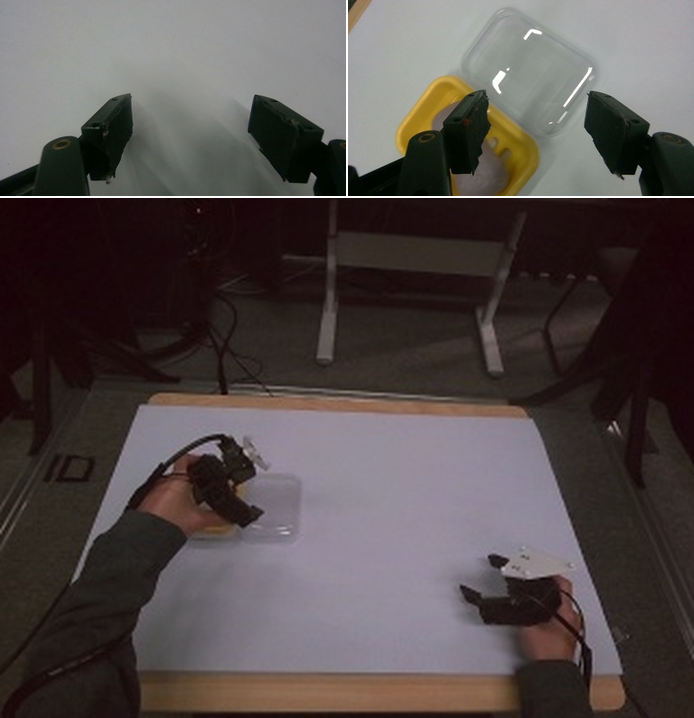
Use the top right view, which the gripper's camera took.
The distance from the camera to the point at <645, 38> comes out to 18.0cm.
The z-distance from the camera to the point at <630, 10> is 18.5cm.
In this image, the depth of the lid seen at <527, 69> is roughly 19.7cm.
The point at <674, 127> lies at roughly 16.9cm from the camera.
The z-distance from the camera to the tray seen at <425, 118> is 18.4cm.
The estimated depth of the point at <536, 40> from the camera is 19.9cm.
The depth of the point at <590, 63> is 18.7cm.
